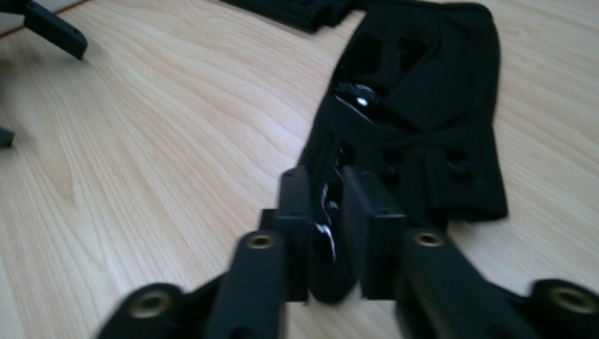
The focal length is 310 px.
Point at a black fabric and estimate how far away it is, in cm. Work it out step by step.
Position in the image: (404, 119)
Edges: (302, 153), (495, 144)
Size in the image = √((495 - 302)² + (153 - 144)²) = 193 px
Physical size ≈ 10.0 cm
Depth = focal length × physical size / size in the image = 310 × 10.0 / 193 = 16.1 cm
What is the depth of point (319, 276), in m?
0.13
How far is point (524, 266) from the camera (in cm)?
13.6
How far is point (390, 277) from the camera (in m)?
0.08
